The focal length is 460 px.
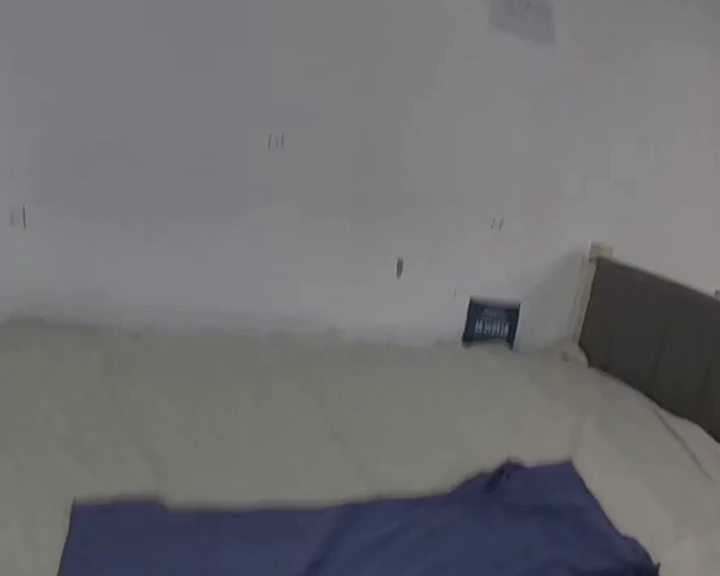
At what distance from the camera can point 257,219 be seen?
1.09 m

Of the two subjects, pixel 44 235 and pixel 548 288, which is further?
pixel 548 288

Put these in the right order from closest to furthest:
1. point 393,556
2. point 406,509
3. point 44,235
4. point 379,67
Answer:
point 393,556 → point 406,509 → point 44,235 → point 379,67

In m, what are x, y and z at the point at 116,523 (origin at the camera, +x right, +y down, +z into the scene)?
(-0.219, 0.219, 0.345)

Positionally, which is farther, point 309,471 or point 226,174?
point 226,174

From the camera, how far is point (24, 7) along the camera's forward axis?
2.694 ft

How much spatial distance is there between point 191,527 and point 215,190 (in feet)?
2.75

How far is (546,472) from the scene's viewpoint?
57.8 cm

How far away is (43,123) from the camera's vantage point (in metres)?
0.90

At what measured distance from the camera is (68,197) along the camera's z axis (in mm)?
949

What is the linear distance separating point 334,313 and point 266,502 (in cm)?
77.2

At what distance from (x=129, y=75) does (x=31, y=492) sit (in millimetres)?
952

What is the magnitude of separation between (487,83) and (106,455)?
1.24 metres

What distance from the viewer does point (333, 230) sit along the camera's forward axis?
114.8 cm

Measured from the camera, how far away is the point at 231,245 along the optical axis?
1.08 metres

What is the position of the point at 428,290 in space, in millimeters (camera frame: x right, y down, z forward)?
(184, 3, 1252)

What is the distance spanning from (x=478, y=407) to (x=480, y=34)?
962 mm

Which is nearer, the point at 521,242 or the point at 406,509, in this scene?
the point at 406,509

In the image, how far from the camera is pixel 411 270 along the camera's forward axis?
1229mm

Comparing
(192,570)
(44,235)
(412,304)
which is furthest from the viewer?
(412,304)

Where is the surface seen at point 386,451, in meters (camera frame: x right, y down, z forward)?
(0.043, 0.213, 0.598)

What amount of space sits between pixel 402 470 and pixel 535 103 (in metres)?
1.11

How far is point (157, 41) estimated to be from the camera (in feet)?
3.09
